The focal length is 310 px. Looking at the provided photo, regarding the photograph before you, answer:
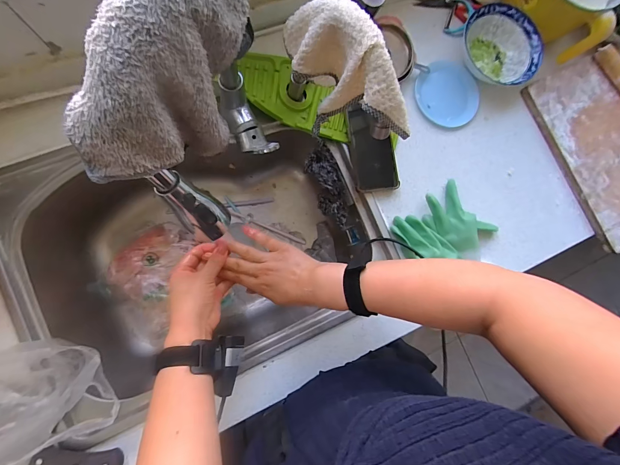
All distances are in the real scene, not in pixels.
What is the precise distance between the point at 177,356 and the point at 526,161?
2.221ft

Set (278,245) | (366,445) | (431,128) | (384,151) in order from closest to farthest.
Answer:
1. (366,445)
2. (278,245)
3. (384,151)
4. (431,128)

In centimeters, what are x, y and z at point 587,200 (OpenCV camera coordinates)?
(53.3, -6.2, 61.2)

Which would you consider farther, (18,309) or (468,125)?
(468,125)

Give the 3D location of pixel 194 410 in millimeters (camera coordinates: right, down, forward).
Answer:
(-115, 177, 311)

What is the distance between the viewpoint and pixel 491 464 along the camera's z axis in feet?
0.578

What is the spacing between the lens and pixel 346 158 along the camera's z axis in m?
0.545

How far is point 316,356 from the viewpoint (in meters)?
0.512

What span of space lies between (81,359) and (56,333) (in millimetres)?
164

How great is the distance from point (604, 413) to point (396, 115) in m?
0.277

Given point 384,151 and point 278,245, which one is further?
point 384,151

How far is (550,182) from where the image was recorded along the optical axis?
61.2cm

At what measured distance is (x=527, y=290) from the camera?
256mm

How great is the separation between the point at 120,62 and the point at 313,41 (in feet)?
0.724

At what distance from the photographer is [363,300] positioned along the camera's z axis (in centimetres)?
35.5

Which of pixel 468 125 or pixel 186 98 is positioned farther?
pixel 468 125

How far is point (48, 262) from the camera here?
53.0cm

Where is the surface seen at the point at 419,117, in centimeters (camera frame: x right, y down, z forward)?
(20.1, -21.1, 57.6)

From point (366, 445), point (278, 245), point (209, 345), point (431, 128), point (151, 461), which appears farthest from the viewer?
point (431, 128)

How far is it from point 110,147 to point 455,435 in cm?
28.7

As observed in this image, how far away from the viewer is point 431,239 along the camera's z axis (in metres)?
0.536

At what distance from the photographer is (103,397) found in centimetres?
42.9

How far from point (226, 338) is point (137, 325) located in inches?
13.97
